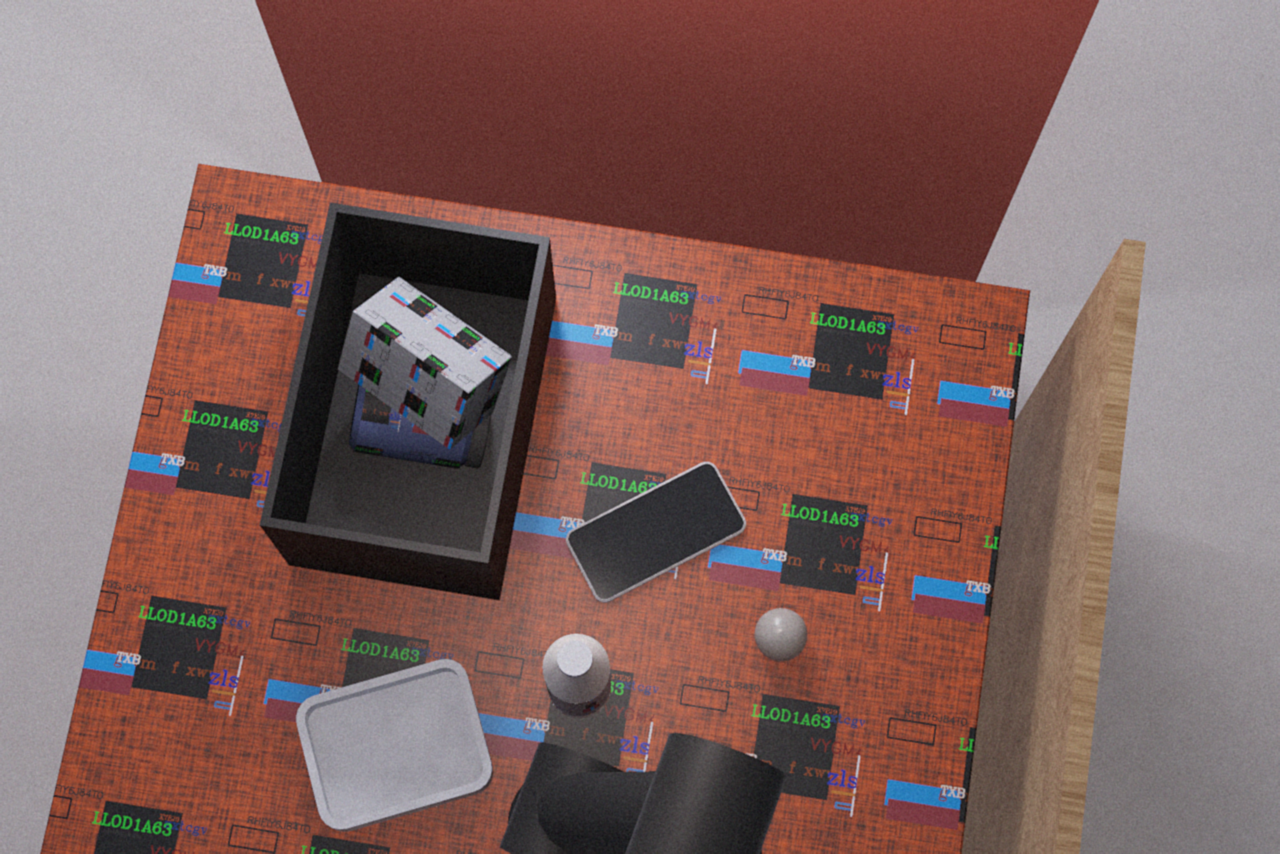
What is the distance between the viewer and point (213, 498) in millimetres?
2122

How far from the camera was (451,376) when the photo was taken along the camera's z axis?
77.36 inches

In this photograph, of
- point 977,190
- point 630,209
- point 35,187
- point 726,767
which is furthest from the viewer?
point 35,187

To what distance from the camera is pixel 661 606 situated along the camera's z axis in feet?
6.871

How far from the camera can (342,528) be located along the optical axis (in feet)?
6.926

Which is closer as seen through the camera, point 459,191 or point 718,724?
point 718,724

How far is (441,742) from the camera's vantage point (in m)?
2.058

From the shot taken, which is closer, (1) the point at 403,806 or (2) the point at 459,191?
(1) the point at 403,806

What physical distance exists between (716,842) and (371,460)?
734 mm

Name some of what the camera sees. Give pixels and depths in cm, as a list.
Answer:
- box (424, 362): 196.9 cm
- tray (394, 745): 205.7 cm

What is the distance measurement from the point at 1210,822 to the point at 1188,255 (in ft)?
2.463

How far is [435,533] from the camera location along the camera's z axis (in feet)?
6.921

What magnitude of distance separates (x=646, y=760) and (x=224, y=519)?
1.492 ft

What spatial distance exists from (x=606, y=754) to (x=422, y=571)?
23.9 cm

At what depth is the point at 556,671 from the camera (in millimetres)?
1944

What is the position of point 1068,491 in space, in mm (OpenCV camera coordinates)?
(405, 61, 2136)

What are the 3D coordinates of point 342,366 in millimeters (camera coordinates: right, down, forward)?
(-268, -54, 2033)

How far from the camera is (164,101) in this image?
121.26 inches
